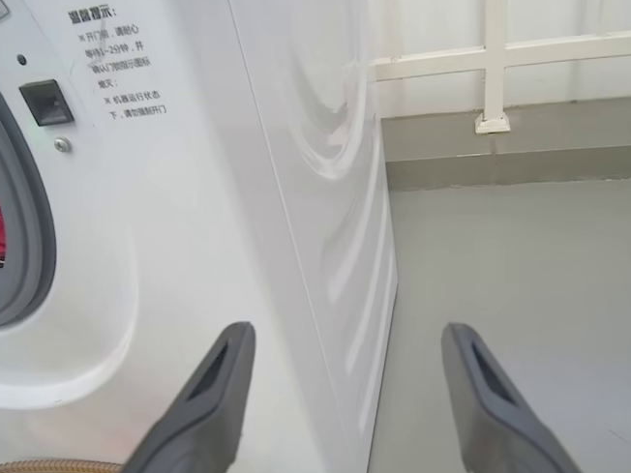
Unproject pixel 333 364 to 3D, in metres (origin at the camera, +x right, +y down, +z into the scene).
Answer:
(0.014, 0.105, 0.377)

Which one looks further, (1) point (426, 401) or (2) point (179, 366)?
(1) point (426, 401)

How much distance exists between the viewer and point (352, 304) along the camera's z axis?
45.4 cm

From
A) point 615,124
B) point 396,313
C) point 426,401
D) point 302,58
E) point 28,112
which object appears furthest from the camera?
point 615,124

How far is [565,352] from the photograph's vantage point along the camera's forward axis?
23.75 inches

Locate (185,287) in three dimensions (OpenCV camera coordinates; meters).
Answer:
(-0.075, 0.030, 0.273)

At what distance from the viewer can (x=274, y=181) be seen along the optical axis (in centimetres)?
27.8

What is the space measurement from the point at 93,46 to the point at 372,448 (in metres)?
0.495

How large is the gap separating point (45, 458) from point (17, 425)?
2.46 inches

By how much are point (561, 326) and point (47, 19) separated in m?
0.667

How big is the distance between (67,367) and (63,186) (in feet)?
0.583

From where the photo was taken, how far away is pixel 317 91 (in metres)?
0.370

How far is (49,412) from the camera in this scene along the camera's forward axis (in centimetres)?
39.8

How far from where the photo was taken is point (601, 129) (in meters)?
0.983

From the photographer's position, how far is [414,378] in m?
0.617

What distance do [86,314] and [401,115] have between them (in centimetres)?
101.6

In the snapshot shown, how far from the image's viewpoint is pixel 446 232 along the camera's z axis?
905 millimetres

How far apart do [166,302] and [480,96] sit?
102.9 centimetres

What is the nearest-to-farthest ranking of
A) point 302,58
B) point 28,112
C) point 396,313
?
point 28,112 → point 302,58 → point 396,313

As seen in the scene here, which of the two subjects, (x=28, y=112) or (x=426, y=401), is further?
(x=426, y=401)

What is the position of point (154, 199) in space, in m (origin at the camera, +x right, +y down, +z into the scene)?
(-0.080, -0.017, 0.243)

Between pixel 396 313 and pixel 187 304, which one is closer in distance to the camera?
pixel 187 304

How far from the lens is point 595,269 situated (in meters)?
0.732
